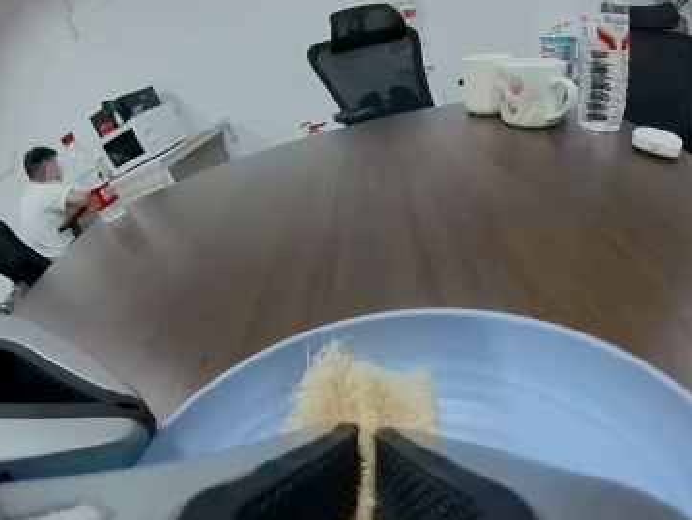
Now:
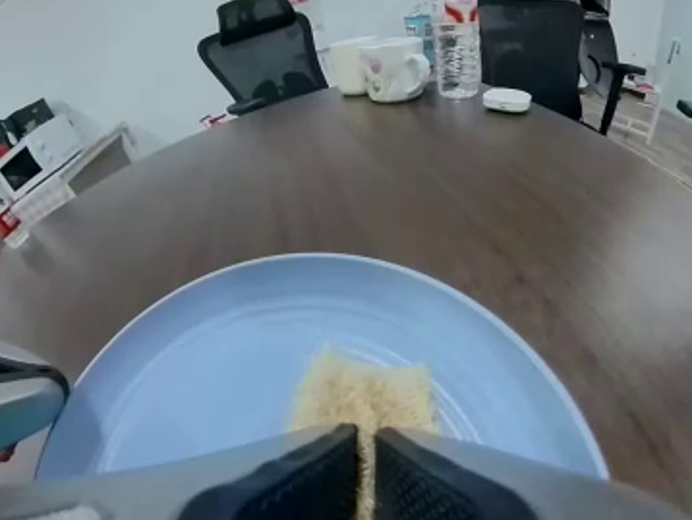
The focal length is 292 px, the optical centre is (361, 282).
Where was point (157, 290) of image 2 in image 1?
[268, 308]
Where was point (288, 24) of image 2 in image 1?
[397, 37]
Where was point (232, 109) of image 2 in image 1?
[339, 117]
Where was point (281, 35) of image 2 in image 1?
[388, 49]
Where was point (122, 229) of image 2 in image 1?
[227, 225]
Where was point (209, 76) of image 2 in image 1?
[316, 82]
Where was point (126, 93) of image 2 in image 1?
[232, 92]
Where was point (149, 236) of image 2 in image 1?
[259, 239]
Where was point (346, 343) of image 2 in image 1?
[540, 439]
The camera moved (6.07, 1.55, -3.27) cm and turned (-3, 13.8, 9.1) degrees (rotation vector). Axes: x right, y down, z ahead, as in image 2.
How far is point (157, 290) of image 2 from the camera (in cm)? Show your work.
Match in image 1: (268, 308)
Lens distortion: too large to triangulate
Depth ~ 21.9 cm
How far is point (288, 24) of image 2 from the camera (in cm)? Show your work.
Match in image 1: (397, 37)
Lens distortion: too large to triangulate
Depth ~ 110.1 cm
